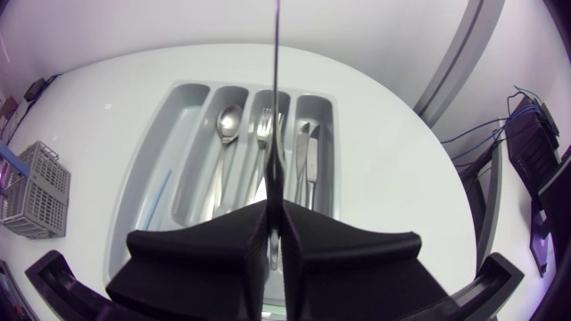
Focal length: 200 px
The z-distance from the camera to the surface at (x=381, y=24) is 428 mm.
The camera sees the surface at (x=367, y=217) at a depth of 264 mm.
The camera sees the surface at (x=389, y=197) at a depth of 280 mm.
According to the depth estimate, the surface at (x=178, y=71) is 433 mm from the camera.
